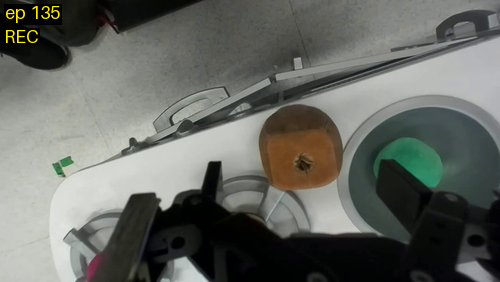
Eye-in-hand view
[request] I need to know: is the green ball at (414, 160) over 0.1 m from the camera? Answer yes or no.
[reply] yes
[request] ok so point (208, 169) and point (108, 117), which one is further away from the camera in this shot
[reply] Point (108, 117) is farther.
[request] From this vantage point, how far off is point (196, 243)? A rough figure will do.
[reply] It's roughly 0.12 m from the lens.
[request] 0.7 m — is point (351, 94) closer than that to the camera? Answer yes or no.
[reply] yes
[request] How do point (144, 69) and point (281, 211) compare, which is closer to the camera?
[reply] That's point (281, 211).
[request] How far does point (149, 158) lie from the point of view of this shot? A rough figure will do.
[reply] Looks like 0.33 m.
